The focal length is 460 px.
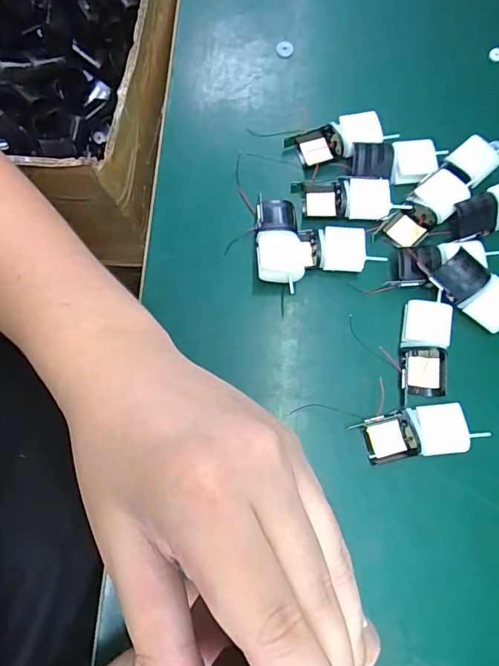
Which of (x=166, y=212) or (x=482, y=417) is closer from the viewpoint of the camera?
(x=482, y=417)

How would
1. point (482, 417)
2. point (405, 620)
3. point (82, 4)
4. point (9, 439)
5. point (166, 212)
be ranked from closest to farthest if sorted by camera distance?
point (9, 439) < point (405, 620) < point (482, 417) < point (166, 212) < point (82, 4)

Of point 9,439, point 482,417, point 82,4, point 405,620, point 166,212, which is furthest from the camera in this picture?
point 82,4

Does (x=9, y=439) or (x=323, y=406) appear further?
(x=323, y=406)

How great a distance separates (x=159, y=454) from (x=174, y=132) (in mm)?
378

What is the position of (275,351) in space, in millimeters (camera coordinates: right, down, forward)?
(22, 15, 386)

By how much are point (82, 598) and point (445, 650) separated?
0.859 feet

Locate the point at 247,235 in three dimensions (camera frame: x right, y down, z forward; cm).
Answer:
(-0.2, -8.7, 40.9)

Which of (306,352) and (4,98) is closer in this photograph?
(306,352)

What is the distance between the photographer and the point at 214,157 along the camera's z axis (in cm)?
42.5

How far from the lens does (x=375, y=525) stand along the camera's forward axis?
0.352 meters

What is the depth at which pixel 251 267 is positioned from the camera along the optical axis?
0.400 meters

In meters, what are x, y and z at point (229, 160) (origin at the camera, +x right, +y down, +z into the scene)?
(-0.018, -0.159, 0.424)

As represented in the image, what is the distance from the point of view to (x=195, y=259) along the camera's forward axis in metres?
0.406

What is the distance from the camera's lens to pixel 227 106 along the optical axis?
0.439 meters

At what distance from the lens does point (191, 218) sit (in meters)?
0.414

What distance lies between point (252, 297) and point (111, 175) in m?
0.161

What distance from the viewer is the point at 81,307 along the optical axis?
0.678ft

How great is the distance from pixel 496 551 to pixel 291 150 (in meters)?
0.376

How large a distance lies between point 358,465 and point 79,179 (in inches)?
12.94

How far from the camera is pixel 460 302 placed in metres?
0.380

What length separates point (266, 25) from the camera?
47.1 centimetres
